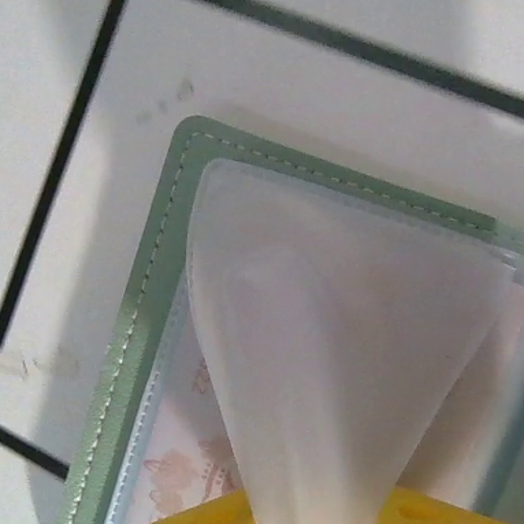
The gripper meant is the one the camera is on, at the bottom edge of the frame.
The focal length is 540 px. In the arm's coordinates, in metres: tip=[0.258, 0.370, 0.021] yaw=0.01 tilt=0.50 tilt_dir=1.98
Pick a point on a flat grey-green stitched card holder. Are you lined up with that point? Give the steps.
Flat grey-green stitched card holder: pixel (119, 407)
Spot straight below the gripper: (315, 515)
Error right in the picture ≈ -0.041 m
Error up in the picture ≈ 0.016 m
Picture right, in the arm's axes = (cos(yaw), sin(yaw)) = (cos(0.01), sin(0.01)) = (1.000, 0.010)
Picture up, in the arm's axes = (-sin(yaw), cos(yaw)) = (-0.010, 1.000)
Move = error right · picture right + error up · picture up = -0.041 · (1.000, 0.010) + 0.016 · (-0.010, 1.000) = (-0.041, 0.016) m
Goal = tip + move = (0.258, 0.370) + (-0.041, 0.016) = (0.217, 0.386) m
Length of the move = √((-0.041)² + 0.016²) = 0.044 m
Lined up (within 0.02 m)? 0.044 ≥ 0.02, so no
